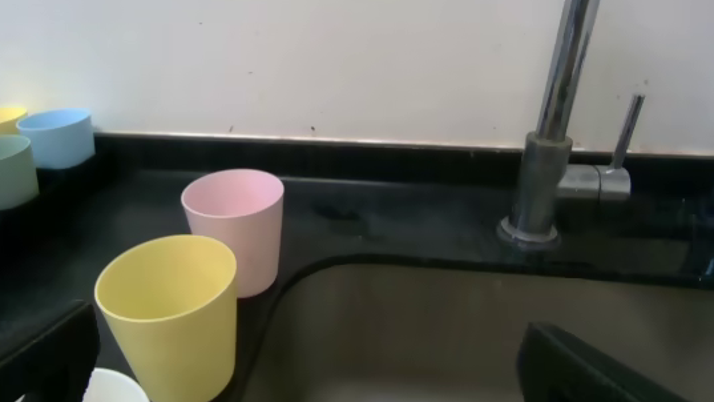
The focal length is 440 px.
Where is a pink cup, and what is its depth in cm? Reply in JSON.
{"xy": [232, 201], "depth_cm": 35.3}
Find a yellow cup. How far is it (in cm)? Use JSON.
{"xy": [166, 285], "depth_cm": 27.5}
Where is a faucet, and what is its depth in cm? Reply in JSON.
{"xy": [551, 179], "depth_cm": 36.7}
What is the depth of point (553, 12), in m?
0.423
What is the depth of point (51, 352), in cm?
7.7
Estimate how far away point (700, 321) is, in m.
0.335
